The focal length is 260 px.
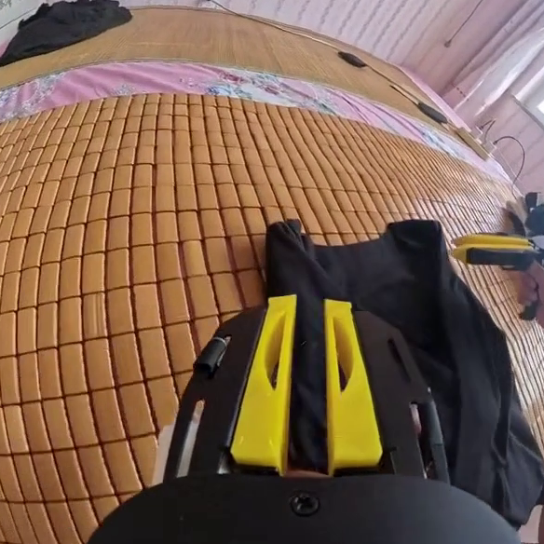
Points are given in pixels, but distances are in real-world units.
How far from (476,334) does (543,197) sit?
76.6cm

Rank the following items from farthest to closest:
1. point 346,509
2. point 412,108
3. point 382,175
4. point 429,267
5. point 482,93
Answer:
point 482,93
point 412,108
point 382,175
point 429,267
point 346,509

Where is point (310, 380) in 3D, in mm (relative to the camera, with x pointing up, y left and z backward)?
(-103, -35, -235)

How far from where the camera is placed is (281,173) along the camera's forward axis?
1.399 ft

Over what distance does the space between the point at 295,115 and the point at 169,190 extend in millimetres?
377

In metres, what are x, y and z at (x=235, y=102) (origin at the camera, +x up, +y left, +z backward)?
(0.365, 0.090, -0.508)

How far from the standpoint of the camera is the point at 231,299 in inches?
11.27

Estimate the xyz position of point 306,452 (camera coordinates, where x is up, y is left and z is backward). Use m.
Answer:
(-0.161, -0.027, -0.200)

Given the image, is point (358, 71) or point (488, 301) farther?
point (358, 71)

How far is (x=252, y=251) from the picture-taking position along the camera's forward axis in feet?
1.066

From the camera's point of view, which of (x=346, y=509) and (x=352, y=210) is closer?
(x=346, y=509)

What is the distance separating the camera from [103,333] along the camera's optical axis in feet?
0.757

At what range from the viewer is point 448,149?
83.5 cm

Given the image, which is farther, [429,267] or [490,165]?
[490,165]

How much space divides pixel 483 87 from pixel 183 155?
2.396 m

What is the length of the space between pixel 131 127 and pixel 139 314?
13.32 inches

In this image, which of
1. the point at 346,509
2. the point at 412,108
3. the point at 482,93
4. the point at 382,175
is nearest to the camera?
the point at 346,509

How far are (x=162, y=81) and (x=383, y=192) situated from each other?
0.550 metres

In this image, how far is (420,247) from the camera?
16.38 inches

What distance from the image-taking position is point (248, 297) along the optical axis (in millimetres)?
293

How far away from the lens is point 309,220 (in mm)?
383

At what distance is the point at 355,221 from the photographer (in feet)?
1.368

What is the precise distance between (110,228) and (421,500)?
354mm
